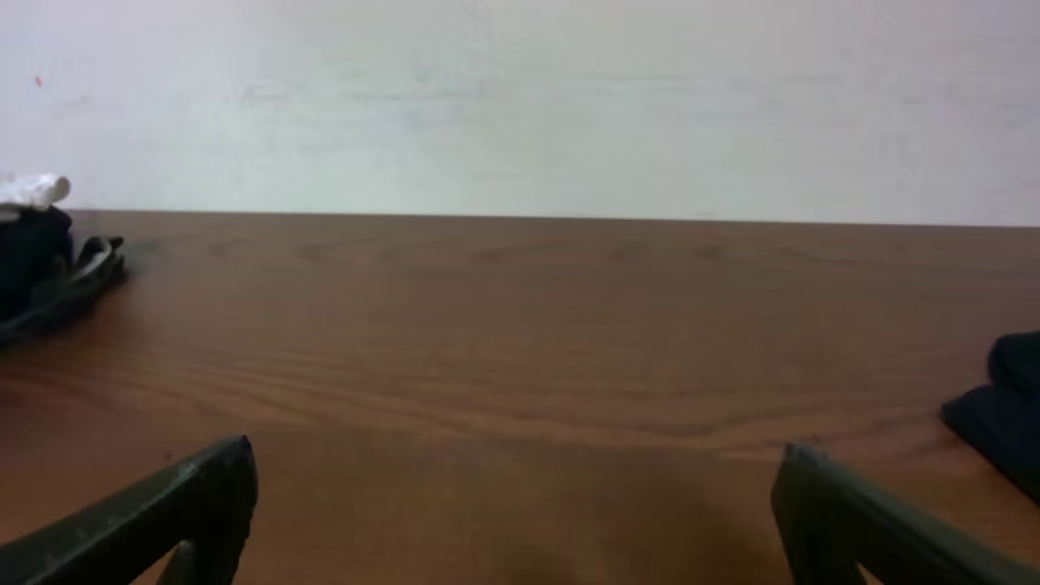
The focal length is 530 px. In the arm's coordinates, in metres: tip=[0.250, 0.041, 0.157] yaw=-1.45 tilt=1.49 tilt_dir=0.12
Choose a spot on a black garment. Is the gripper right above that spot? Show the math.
Black garment: at (995, 415)
Spot straight below the gripper: below the image
Error right in the image ≈ 0.265 m
Error up in the image ≈ 0.165 m
Image right, in the arm's axes = (cos(yaw), sin(yaw)) = (cos(-1.45), sin(-1.45)) = (0.121, -0.993)
Image up, in the arm's axes = (-sin(yaw), cos(yaw)) = (0.993, 0.121)
Move = error right * image right + error up * image up = 0.265 * (0.121, -0.993) + 0.165 * (0.993, 0.121) = (0.196, -0.243) m
Target = tip + move = (0.250, 0.041) + (0.196, -0.243) = (0.446, -0.202) m
Length of the move = sqrt(0.196^2 + (-0.243)^2) = 0.312 m
Lined up (within 0.02 m)? 0.312 >= 0.02, so no
